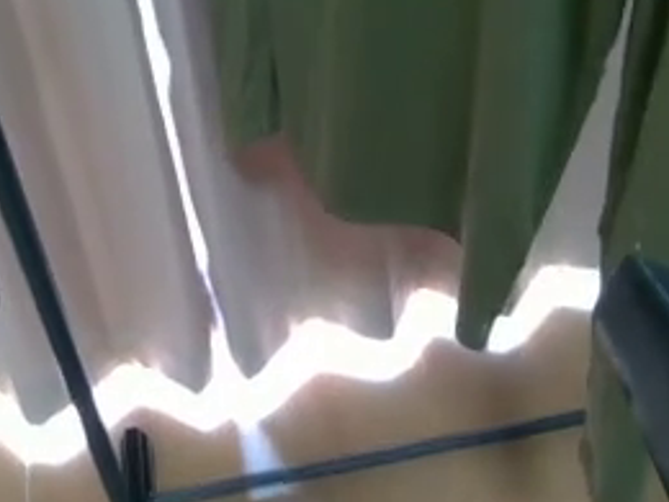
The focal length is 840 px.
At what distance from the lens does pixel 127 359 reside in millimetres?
992

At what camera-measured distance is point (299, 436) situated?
3.270 ft

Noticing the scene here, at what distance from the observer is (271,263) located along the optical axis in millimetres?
948

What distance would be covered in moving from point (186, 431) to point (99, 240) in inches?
10.87

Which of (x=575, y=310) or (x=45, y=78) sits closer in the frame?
(x=45, y=78)

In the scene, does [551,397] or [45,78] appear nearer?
[45,78]

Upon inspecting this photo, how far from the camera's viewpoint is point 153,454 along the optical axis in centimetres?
98.4

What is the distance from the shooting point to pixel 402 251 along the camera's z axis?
39.31 inches

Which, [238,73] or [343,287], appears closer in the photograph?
[238,73]

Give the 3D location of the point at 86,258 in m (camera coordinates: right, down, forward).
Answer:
(-0.274, 0.008, 0.896)

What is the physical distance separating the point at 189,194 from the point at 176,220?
0.101ft

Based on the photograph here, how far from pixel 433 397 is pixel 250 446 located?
0.231 metres

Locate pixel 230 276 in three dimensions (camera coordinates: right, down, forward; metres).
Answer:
(-0.118, 0.029, 0.924)

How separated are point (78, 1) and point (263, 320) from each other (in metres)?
0.426

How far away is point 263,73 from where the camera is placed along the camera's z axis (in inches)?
29.01

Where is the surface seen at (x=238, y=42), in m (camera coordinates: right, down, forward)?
(-0.085, -0.176, 0.723)

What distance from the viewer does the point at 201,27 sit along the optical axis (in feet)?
2.462

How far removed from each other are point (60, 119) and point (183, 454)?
42.8 centimetres

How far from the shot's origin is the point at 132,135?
2.589 feet

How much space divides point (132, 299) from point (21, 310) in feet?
0.410

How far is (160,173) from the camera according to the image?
0.816 meters
